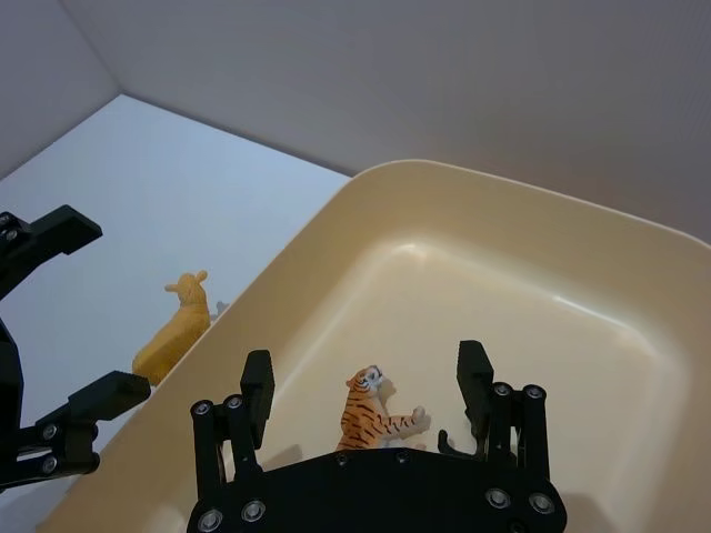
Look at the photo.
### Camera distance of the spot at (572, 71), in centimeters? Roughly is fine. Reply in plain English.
The spot at (572, 71) sits about 22 centimetres away.

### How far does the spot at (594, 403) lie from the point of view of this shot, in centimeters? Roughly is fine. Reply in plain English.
It's roughly 26 centimetres from the lens.

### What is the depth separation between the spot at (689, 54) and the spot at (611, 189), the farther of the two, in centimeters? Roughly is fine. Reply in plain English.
by 8 centimetres

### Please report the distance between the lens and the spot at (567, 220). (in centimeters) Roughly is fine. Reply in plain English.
That's 27 centimetres.

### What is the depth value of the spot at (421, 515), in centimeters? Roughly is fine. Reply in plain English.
About 11 centimetres from the camera.

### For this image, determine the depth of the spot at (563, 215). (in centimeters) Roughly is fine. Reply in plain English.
Roughly 27 centimetres.

